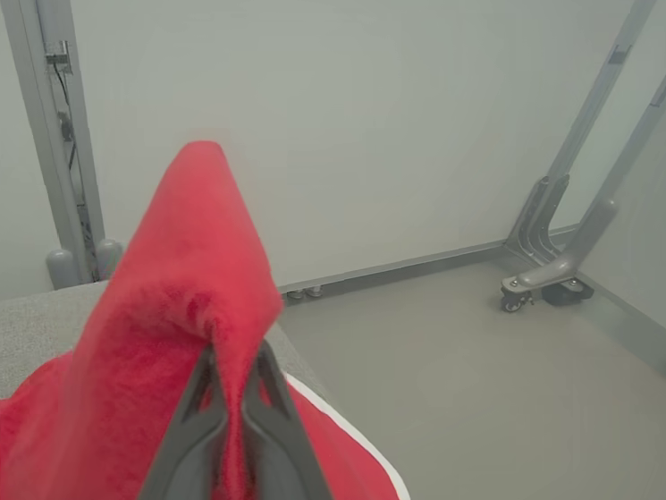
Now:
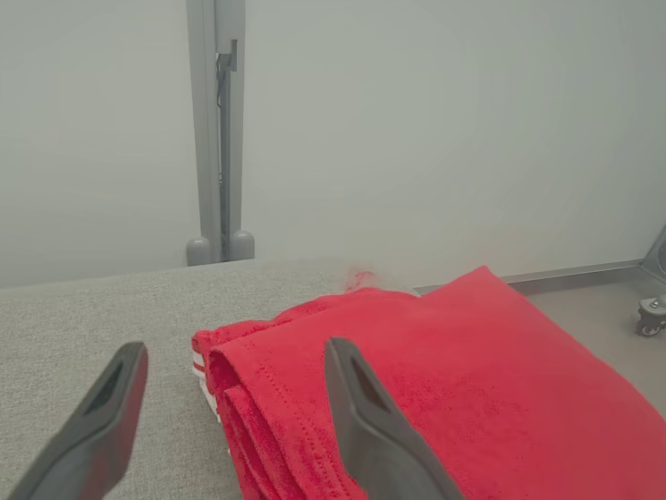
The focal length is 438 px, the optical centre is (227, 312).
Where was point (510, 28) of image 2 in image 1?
[359, 27]
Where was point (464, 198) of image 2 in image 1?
[333, 194]
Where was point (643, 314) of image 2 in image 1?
[505, 292]
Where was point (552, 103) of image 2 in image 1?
[406, 100]
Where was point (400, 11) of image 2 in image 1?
[246, 10]
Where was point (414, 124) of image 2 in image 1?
[275, 125]
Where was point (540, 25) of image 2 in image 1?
[387, 24]
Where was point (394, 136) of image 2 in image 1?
[256, 137]
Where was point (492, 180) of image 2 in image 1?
[358, 176]
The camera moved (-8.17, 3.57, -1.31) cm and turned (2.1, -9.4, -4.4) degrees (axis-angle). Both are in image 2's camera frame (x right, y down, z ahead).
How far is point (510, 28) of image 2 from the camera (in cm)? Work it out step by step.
Match in image 1: (359, 27)
Lens distortion: too large to triangulate
Depth: about 57.6 cm
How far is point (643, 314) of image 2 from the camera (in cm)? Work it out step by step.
Match in image 1: (505, 292)
Lens distortion: too large to triangulate
Depth: about 88.8 cm
